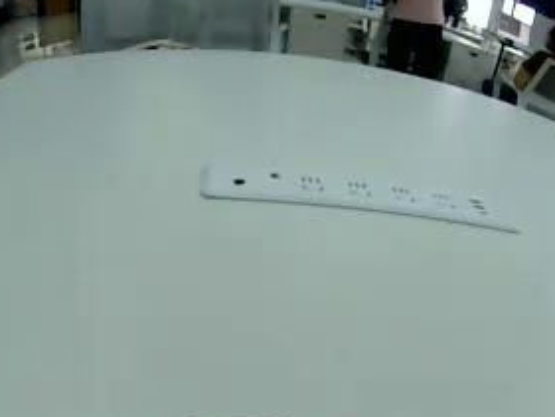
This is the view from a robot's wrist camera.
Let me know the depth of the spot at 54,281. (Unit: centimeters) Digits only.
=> 23.4
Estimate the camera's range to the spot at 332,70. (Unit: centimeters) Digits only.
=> 78.6
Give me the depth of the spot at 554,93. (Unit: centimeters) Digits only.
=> 237.2
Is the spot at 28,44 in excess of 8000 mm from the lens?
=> nope
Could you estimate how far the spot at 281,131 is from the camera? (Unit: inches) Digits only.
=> 18.3
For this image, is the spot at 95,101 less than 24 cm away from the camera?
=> nope
